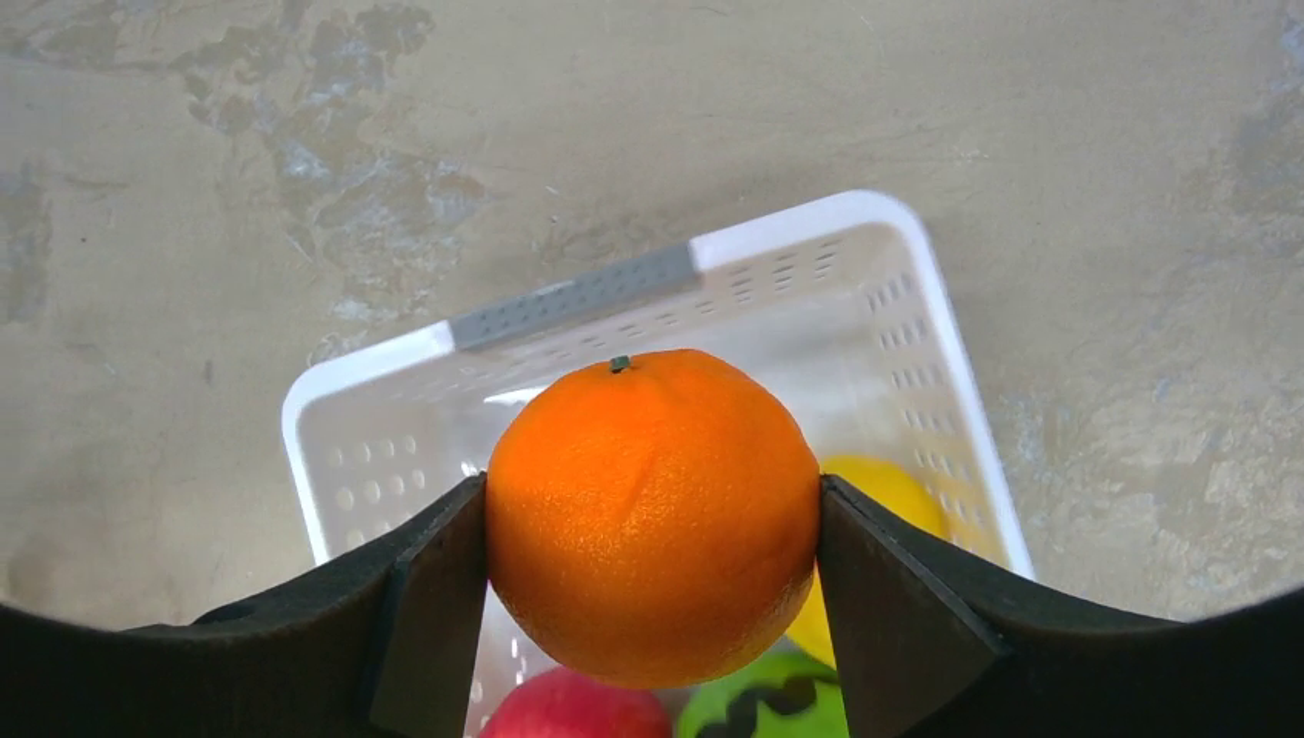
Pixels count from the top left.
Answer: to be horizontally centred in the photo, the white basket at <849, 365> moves left.
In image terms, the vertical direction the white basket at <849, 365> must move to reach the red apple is down.
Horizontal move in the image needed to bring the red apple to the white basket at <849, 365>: right.
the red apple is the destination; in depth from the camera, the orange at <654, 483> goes farther
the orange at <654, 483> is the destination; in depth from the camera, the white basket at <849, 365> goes closer
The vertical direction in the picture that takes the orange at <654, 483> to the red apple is down.
